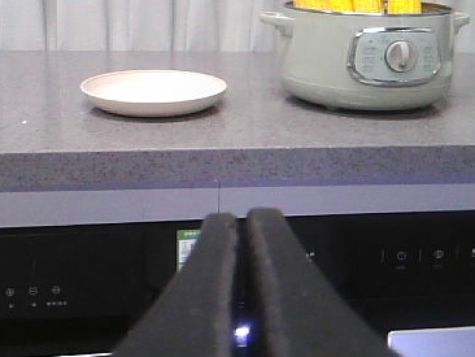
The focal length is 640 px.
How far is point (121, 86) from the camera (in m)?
0.91
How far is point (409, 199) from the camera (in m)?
0.75
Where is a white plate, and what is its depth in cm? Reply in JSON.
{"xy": [200, 92], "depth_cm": 90.2}
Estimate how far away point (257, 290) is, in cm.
8.7
